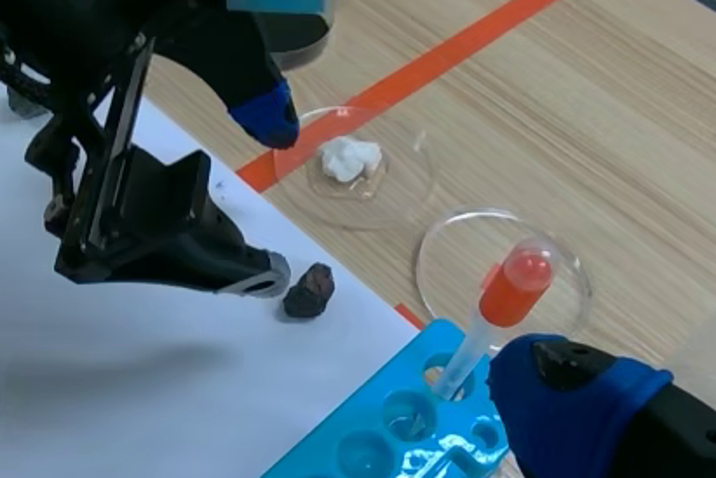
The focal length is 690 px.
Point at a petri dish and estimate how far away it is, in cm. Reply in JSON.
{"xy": [378, 203], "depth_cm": 37.3}
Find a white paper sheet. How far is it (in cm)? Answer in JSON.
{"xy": [150, 400], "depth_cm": 30.1}
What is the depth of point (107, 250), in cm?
20.9
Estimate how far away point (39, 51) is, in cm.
19.6
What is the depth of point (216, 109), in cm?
39.4
